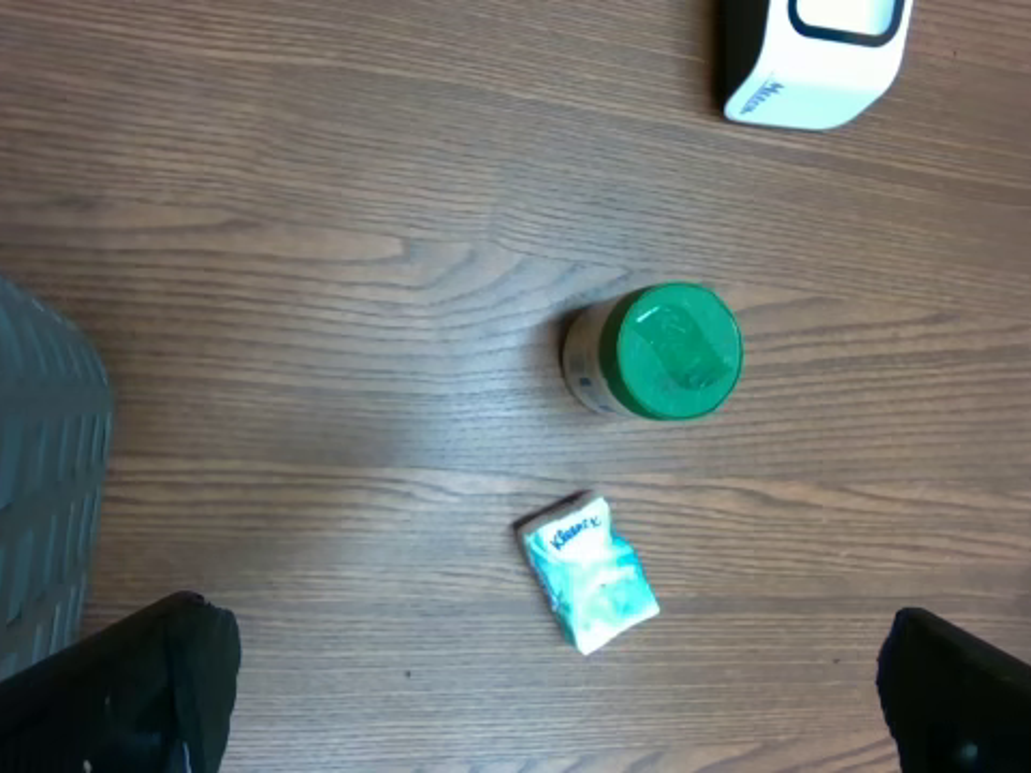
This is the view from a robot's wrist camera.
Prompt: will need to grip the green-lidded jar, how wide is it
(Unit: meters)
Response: Around 0.061 m, I'd say.

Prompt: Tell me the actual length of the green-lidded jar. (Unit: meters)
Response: close to 0.093 m

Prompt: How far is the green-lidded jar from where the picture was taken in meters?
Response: I'd say 0.321 m.

